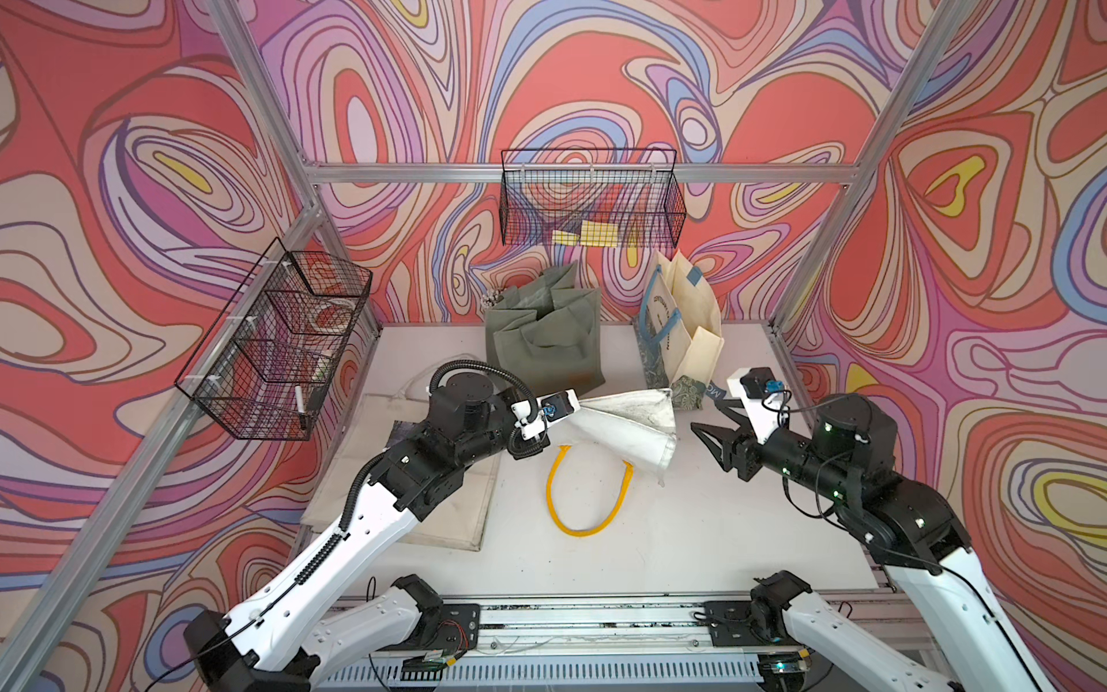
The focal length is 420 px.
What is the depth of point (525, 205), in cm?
100.8
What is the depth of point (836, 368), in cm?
101.9
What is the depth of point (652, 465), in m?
0.675
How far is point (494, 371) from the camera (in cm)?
45.6
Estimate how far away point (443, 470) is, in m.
0.488
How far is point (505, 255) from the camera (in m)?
1.100
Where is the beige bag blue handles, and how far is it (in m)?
(679, 336), 0.921 m
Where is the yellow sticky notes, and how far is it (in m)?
(599, 233), 0.936 m
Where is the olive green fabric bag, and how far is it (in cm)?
(543, 328), 84.3 cm
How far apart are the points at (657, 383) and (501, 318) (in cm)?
44.5
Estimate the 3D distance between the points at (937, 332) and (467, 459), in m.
0.826
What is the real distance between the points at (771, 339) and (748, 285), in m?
0.181
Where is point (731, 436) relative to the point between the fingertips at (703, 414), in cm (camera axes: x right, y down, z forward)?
0.7, 1.7, -8.7
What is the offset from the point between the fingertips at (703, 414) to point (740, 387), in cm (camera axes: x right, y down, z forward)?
0.9, -4.6, -10.8
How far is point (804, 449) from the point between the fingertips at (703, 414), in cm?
14.5
